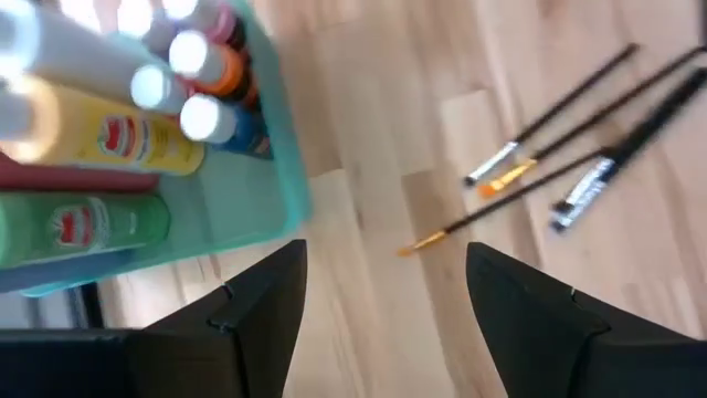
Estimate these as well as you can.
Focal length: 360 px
If the items were numbered upward starting from the bottom of the picture, which of the pink bottle seen at <20, 177> or the white cap seen at <207, 117> gets the smaller number? Format: JSON
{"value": "the pink bottle"}
Which way would you flick the white cap seen at <207, 117>, left or right from the camera's view, to shrink its gap to the pink bottle seen at <20, 177>? Format: JSON
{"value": "left"}
Rotate the picture 90 degrees clockwise: which edge, top or bottom, is the white cap seen at <207, 117> now closer to? Format: JSON
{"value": "top"}
Which image direction, left or right, takes a centred tool toward the pink bottle seen at <20, 177>? Format: JSON
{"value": "left"}
Pushing it toward the image centre, which direction does the yellow bottle seen at <64, 127> go: right or left? Format: JSON
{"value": "right"}
